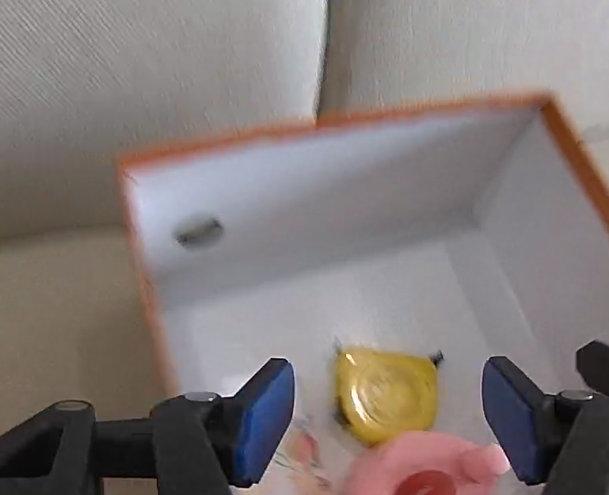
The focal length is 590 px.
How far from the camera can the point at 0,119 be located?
0.920 feet

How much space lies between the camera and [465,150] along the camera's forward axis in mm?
305

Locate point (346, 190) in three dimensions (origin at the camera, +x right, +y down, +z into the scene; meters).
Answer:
(0.021, -0.029, 0.304)

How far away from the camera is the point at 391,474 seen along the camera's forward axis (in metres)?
0.224

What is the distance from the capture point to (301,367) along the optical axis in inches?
11.82

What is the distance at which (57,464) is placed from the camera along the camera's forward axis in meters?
0.078

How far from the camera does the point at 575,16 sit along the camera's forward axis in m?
0.372

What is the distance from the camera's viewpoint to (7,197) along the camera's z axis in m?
0.308

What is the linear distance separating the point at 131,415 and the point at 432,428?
152mm

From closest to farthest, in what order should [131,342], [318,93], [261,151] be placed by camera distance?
1. [261,151]
2. [131,342]
3. [318,93]

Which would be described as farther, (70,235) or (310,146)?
(70,235)

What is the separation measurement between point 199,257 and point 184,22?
0.407 ft

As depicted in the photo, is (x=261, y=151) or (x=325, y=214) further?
(x=325, y=214)

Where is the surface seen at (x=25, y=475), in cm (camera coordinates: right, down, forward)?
(-4.5, 3.5, 8.1)

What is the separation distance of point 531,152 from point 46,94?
0.260 metres

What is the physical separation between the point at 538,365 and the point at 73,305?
262 millimetres

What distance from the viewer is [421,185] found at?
1.064 ft

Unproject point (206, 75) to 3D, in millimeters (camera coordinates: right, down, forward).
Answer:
(-56, -94, 314)

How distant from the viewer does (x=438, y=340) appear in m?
0.320

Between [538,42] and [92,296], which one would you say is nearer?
[92,296]

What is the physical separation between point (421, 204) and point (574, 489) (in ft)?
0.936

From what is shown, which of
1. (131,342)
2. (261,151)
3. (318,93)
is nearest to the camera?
(261,151)
